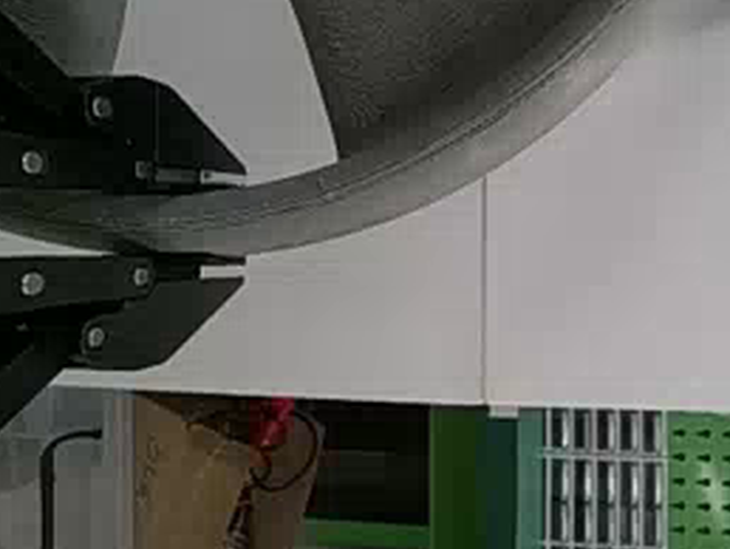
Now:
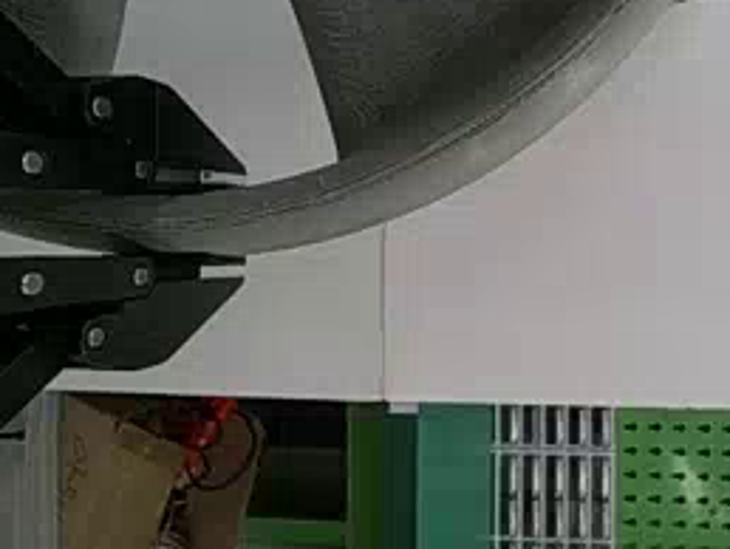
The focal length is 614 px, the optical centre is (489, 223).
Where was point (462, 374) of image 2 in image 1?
[562, 378]
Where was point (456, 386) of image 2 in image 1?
[557, 389]
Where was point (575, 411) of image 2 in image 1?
[627, 416]
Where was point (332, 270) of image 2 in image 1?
[432, 274]
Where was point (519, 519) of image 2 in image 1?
[570, 524]
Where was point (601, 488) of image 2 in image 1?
[653, 494]
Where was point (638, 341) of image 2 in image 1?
out of view
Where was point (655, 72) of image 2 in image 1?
out of view
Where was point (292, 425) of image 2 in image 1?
[341, 428]
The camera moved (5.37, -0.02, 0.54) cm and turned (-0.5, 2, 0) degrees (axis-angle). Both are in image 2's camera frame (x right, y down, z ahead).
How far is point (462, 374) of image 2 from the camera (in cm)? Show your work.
Match in image 1: (562, 378)
Lens distortion: small
With the camera's turn undone = (562, 378) rotated by (0.5, -2, 0) degrees = (540, 372)
Parallax in x = 540 − 462 = 78 px
Pixels from centre = 540 − 489 = 51 px
Depth = (focal length × move right − pixels from centre × move ahead) ÷ parallax = (614 × 5.37 − 51 × 0.54) ÷ 78 = (3297.18 − 27.54) ÷ 78 = 3269.64 ÷ 78 = 41.9 cm
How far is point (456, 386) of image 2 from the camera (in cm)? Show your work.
Match in image 1: (557, 389)
Lens distortion: small
With the camera's turn undone = (557, 389) rotated by (0.5, -2, 0) degrees = (535, 383)
Parallax in x = 535 − 456 = 79 px
Pixels from centre = 535 − 489 = 46 px
Depth = (focal length × move right − pixels from centre × move ahead) ÷ parallax = (614 × 5.37 − 46 × 0.54) ÷ 79 = (3297.18 − 24.84) ÷ 79 = 3272.34 ÷ 79 = 41.4 cm
